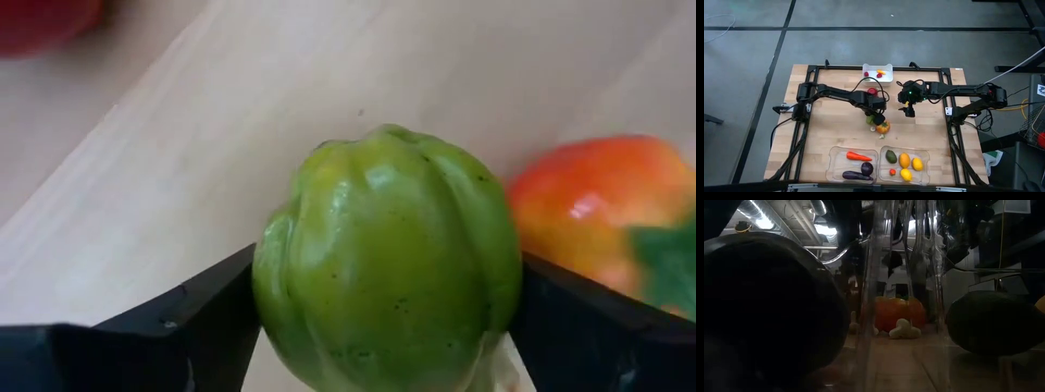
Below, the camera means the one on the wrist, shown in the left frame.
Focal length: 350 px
Tell me how far the end effector's fingertips are from the green pepper located at x=387, y=262.
around 1.4 inches
